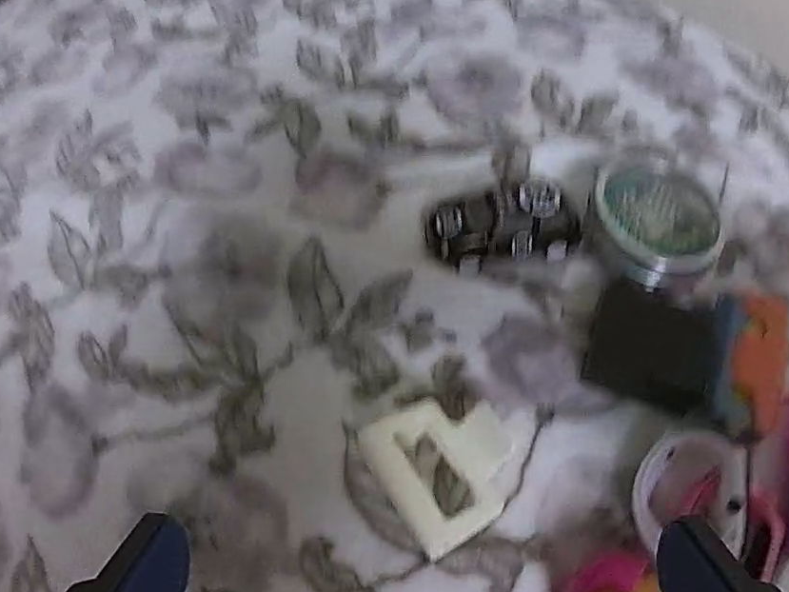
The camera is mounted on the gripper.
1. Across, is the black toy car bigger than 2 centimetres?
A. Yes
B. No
A. Yes
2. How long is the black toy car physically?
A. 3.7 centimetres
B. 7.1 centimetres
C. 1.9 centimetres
B. 7.1 centimetres
